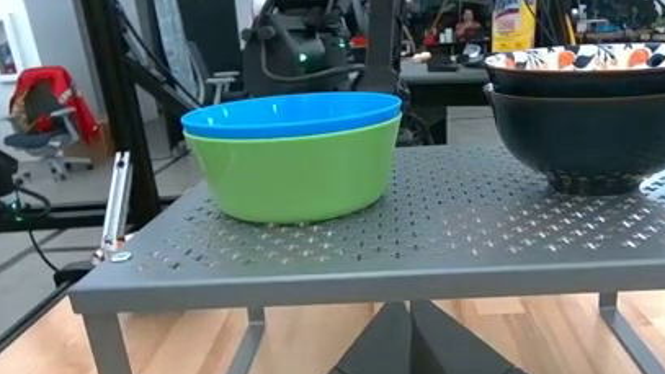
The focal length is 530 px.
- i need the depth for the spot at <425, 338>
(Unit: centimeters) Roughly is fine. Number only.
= 8
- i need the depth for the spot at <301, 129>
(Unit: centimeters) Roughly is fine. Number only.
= 24
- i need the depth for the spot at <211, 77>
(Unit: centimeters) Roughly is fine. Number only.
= 480
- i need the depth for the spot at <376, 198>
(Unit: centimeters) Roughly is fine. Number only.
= 29
